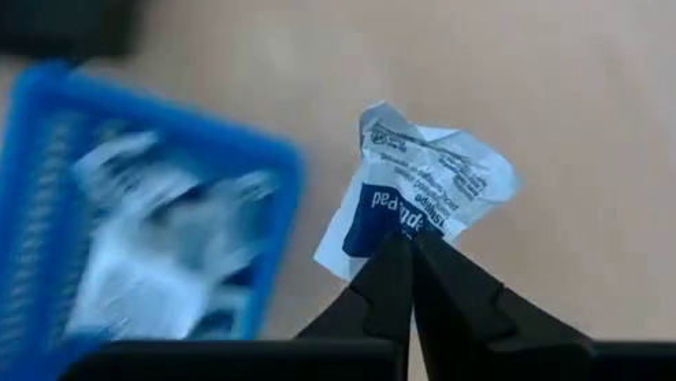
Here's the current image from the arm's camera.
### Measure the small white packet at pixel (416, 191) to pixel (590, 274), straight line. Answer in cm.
13.0

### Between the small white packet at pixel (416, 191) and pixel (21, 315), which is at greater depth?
pixel (21, 315)

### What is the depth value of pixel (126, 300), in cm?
19.0

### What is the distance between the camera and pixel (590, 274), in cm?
19.1

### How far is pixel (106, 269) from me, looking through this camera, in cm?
18.5

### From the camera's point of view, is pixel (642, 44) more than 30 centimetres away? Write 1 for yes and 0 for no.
0

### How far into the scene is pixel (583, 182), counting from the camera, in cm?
18.8

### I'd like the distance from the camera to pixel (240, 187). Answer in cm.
20.1

